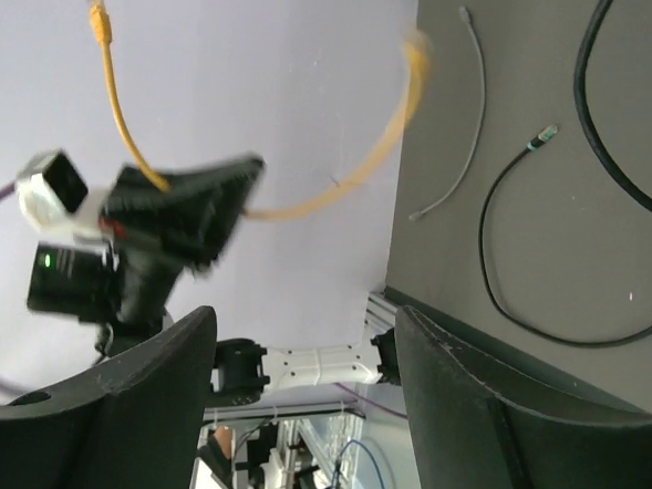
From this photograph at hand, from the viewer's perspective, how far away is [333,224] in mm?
1035

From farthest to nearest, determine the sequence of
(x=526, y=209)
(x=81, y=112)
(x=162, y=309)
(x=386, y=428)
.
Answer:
(x=386, y=428) → (x=81, y=112) → (x=526, y=209) → (x=162, y=309)

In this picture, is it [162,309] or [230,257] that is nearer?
[162,309]

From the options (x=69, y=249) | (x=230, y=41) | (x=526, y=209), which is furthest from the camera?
(x=230, y=41)

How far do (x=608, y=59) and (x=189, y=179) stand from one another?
0.524 m

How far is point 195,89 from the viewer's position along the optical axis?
0.875m

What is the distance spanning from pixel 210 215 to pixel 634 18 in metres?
0.535

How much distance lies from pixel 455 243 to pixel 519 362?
0.235 meters

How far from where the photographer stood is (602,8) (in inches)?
9.64

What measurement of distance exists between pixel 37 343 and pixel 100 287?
61.1cm

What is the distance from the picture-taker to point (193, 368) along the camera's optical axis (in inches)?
4.55

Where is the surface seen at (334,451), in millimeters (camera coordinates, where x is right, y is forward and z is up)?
(24, 1182, -573)

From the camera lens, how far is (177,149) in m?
0.883

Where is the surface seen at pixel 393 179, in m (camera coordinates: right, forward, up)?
(0.165, 1.071, 0.158)

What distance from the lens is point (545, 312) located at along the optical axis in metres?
0.601

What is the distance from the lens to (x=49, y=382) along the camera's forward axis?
854 mm

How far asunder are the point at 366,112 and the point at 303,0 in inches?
10.68

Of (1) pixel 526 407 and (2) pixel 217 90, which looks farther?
(2) pixel 217 90

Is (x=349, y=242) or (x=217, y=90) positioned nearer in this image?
(x=217, y=90)

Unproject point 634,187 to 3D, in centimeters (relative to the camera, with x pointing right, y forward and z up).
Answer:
(19.7, 27.8, 3.6)

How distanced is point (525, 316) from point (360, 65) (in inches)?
26.07

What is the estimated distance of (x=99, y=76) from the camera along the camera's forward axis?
81.0cm

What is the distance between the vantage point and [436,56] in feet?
2.853
